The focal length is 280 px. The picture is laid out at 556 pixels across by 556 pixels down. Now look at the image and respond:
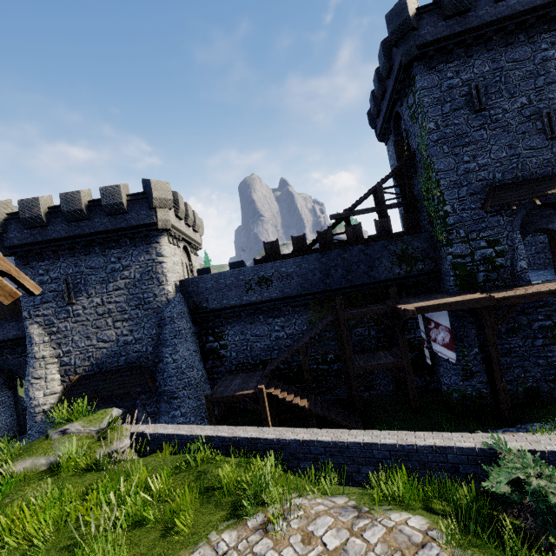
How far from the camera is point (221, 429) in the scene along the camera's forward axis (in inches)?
326

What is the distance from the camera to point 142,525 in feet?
16.7

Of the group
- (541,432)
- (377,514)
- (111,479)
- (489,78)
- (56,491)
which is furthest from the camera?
(489,78)

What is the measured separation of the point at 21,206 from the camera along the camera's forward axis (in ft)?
57.4

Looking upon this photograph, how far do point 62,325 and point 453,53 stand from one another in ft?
95.8

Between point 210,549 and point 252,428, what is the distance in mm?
3675

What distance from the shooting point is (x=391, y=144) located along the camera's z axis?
24.0m

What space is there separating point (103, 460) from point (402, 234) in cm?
1965

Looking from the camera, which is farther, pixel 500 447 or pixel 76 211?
pixel 76 211

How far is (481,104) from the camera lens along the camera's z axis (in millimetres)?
15547

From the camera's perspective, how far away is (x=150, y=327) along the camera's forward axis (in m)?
18.6

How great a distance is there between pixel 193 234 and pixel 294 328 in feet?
43.4

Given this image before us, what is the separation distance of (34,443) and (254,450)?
6500 millimetres

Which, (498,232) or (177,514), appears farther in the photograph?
(498,232)

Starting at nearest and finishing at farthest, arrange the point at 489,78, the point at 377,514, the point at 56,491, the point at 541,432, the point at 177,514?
1. the point at 377,514
2. the point at 177,514
3. the point at 56,491
4. the point at 541,432
5. the point at 489,78

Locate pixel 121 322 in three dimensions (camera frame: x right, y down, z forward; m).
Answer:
(-10.45, 2.98, 18.53)

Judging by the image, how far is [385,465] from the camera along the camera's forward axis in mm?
5938

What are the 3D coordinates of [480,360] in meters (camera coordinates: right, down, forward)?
(10.77, 4.40, 14.76)

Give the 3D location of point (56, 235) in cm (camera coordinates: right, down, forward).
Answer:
(-1434, -273, 1803)

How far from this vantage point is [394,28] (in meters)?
16.2

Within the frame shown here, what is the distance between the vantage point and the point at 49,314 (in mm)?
18328

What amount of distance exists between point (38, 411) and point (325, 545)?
2106cm

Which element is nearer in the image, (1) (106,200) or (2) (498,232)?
(2) (498,232)
